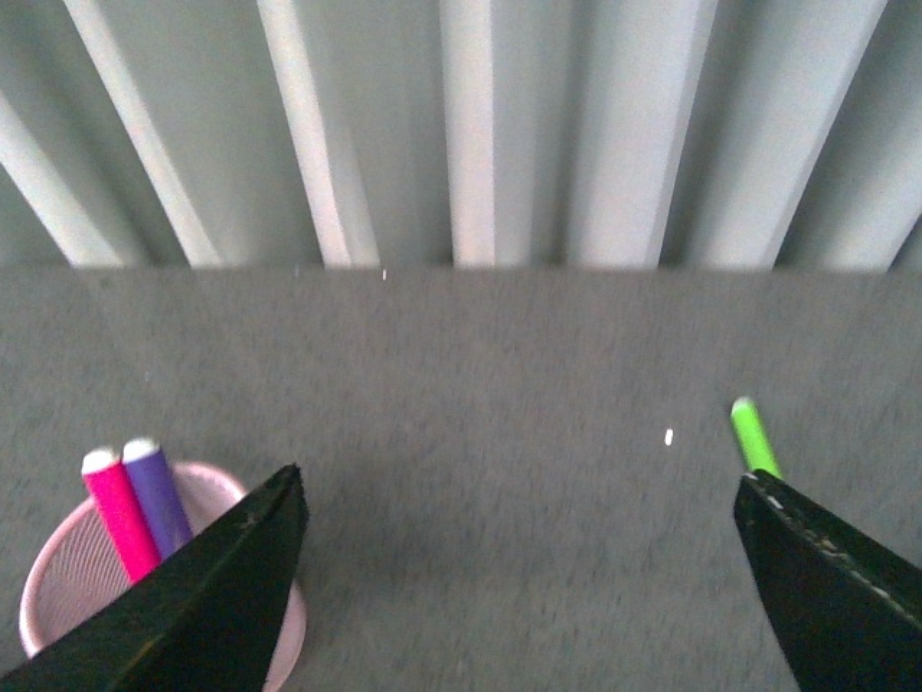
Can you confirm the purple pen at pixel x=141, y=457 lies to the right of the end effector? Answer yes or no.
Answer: No
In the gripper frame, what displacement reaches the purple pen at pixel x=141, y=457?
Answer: 14.3 cm left; 8.8 cm down; 10.9 cm forward
